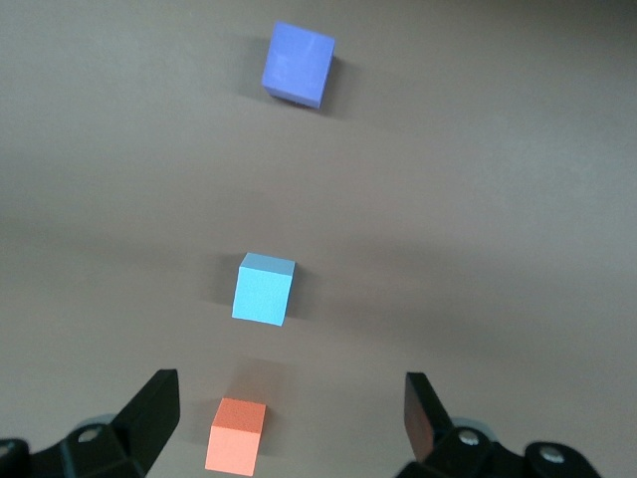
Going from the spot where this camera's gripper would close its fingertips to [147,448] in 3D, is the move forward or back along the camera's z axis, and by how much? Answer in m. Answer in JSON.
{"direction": "back", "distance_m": 0.041}

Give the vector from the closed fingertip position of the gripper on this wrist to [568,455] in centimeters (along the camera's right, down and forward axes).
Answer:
(7.2, -0.7, -6.9)

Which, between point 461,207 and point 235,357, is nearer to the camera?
point 461,207

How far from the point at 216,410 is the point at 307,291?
21.3 centimetres

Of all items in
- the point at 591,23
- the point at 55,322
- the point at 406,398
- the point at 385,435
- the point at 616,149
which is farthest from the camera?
the point at 385,435

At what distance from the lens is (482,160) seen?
1.499 feet

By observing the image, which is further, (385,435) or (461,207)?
(385,435)

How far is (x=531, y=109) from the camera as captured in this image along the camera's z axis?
1.462 ft

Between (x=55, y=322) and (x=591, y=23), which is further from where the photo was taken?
(x=55, y=322)

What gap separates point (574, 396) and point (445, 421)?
54.3 cm

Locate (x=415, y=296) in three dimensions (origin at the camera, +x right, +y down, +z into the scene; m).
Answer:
(0.121, 0.071, 0.492)

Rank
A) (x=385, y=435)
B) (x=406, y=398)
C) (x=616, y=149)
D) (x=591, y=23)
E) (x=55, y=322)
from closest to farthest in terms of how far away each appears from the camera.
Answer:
1. (x=406, y=398)
2. (x=591, y=23)
3. (x=616, y=149)
4. (x=55, y=322)
5. (x=385, y=435)

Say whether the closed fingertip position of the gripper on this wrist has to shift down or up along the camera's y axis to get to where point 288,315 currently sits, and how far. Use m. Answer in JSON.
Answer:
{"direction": "down", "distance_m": 0.036}

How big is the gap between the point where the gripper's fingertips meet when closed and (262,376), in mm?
377

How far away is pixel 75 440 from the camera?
103 mm

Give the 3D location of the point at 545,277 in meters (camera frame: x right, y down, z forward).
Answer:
(0.288, 0.047, 0.490)

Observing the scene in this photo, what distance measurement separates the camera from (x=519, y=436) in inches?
21.25

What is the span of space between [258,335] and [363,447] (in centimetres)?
22.4

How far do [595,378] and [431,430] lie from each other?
21.66 inches

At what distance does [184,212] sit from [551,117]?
0.450m

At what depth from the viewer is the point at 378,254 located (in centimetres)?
47.9

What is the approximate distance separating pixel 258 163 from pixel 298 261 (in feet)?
0.418

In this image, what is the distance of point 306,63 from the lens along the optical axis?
1.228 feet

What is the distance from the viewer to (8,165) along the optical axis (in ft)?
1.468

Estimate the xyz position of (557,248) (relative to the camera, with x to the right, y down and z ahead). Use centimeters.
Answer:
(29.9, 1.0, 48.2)

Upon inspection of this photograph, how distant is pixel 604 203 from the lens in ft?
1.545

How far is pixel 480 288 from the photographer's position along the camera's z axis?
0.491m
